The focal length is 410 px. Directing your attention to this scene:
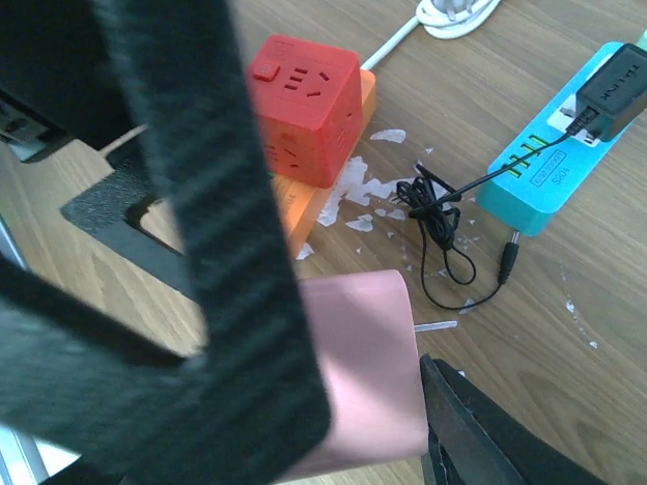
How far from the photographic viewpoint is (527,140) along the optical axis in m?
0.264

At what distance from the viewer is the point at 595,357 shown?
0.231 meters

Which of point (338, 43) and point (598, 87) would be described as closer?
point (598, 87)

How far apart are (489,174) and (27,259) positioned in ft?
1.090

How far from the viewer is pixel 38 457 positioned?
238mm

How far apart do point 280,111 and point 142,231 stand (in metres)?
0.112

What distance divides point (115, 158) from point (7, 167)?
0.976 feet

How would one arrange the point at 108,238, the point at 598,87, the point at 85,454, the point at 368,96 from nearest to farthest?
the point at 85,454, the point at 108,238, the point at 598,87, the point at 368,96

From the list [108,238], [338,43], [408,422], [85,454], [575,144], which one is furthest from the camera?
[338,43]

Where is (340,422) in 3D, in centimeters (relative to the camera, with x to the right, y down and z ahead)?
(0.3, 3.6, 8.2)

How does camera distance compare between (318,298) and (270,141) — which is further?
(270,141)

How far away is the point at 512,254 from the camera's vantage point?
9.96 inches

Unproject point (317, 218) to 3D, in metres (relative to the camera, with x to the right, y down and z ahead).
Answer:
(-0.004, -0.017, 0.289)

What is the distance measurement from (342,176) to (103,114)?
0.202 metres

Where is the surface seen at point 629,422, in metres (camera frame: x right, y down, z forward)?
(0.164, 0.096, 0.215)

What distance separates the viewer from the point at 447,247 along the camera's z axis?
0.245 metres

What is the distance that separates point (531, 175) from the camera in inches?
9.91

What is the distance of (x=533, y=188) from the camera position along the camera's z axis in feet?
0.813

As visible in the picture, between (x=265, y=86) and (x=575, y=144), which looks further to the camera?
(x=575, y=144)

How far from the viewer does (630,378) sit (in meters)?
0.224

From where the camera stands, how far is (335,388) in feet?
0.273

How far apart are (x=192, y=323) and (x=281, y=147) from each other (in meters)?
0.128

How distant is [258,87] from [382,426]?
0.636 feet
